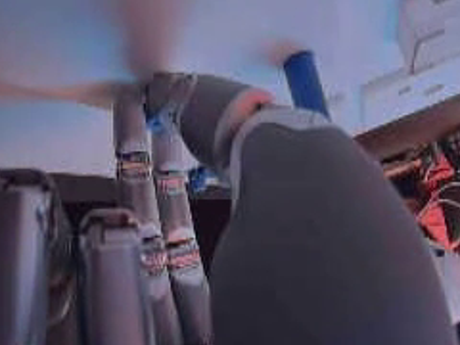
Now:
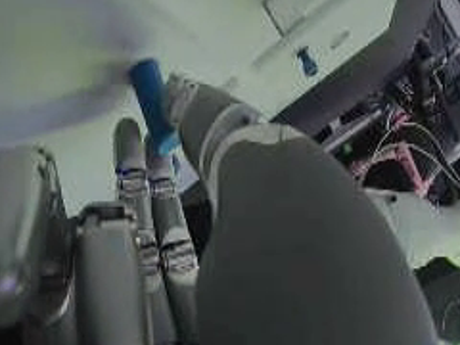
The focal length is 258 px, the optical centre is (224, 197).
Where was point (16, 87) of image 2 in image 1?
[180, 18]
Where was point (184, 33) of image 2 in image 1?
[337, 39]
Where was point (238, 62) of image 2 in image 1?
[351, 81]
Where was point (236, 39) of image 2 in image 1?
[366, 60]
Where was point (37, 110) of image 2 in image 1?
[184, 54]
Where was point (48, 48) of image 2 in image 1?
out of view
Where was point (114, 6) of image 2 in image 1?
out of view
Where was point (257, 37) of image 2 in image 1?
[378, 65]
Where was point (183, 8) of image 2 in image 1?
[349, 16]
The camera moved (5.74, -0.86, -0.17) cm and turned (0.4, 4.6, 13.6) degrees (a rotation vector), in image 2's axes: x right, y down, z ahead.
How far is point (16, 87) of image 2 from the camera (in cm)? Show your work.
Match in image 1: (180, 18)
Lens distortion: too large to triangulate
Depth ≈ 9.1 cm
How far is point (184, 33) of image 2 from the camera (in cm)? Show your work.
Match in image 1: (337, 39)
Lens distortion: too large to triangulate
Depth ≈ 13.4 cm
